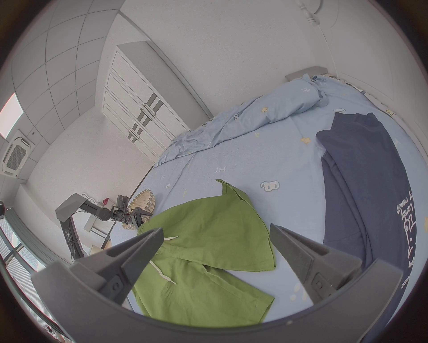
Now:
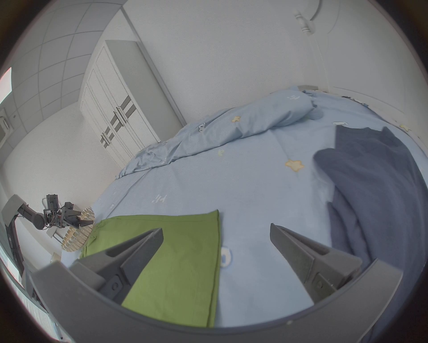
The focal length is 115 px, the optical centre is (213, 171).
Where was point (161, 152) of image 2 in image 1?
[204, 138]
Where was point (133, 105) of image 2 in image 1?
[160, 100]
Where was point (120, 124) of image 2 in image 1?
[148, 119]
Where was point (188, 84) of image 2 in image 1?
[207, 74]
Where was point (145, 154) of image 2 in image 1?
[184, 142]
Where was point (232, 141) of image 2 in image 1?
[263, 126]
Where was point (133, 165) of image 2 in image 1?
[174, 152]
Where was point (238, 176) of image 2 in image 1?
[273, 148]
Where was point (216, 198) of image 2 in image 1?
[263, 161]
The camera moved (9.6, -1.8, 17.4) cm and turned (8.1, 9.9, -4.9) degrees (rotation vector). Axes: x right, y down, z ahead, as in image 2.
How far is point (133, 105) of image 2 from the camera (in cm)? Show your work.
Match in image 1: (160, 100)
Lens distortion: too large to triangulate
Depth by eye ≈ 98.8 cm
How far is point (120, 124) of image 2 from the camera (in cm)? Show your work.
Match in image 1: (148, 119)
Lens distortion: too large to triangulate
Depth by eye ≈ 120.7 cm
